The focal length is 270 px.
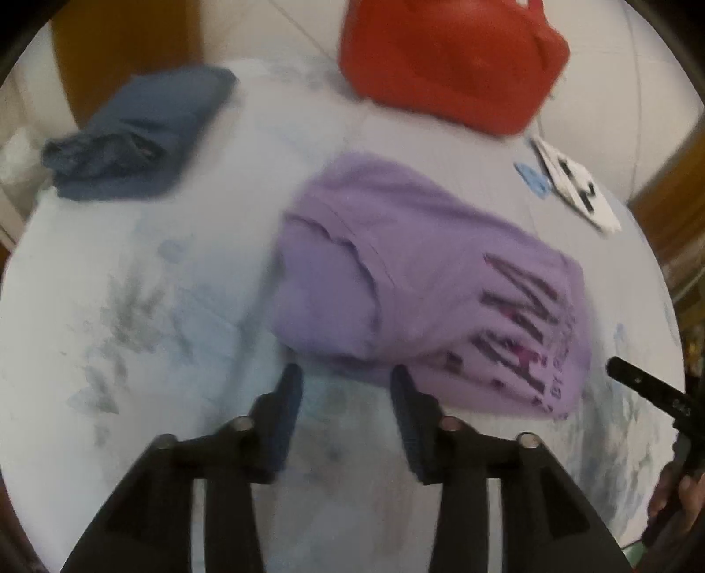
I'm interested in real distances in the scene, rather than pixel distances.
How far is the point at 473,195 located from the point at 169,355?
1.016ft

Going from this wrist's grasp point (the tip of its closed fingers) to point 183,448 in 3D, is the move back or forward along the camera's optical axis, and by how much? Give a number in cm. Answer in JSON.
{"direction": "back", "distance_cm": 6.5}

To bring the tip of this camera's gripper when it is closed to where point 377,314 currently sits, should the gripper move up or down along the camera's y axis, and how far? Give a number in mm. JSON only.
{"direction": "up", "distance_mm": 26}

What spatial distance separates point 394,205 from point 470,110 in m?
0.24

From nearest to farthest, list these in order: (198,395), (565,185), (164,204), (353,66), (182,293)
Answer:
(198,395), (182,293), (164,204), (353,66), (565,185)

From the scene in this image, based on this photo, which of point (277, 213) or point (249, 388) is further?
point (277, 213)

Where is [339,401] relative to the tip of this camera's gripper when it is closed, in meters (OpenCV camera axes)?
(-0.003, 0.026, 0.024)

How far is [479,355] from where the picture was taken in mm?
173

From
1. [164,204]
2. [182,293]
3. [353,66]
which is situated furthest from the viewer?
[353,66]

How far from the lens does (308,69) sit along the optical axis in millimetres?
342

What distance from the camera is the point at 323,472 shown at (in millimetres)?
135

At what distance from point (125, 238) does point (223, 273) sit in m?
0.11

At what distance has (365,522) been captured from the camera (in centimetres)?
12.5

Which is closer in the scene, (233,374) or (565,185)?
(233,374)

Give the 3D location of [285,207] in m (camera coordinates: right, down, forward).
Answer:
(-0.047, -0.072, 0.205)

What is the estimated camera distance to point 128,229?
0.17 meters

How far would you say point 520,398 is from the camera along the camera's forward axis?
163 millimetres

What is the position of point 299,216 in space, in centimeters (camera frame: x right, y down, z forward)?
(-3.3, -6.1, 19.4)

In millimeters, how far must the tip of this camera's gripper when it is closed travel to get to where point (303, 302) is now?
54

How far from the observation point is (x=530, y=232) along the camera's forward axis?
256mm

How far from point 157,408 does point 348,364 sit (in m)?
0.13

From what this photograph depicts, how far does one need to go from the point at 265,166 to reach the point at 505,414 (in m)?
0.29

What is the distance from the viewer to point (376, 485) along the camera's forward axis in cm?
13.6

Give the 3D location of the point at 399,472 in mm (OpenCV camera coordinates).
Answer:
(33, 106, 141)

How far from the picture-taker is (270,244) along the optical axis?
0.19 meters

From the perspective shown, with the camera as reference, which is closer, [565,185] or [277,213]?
[277,213]
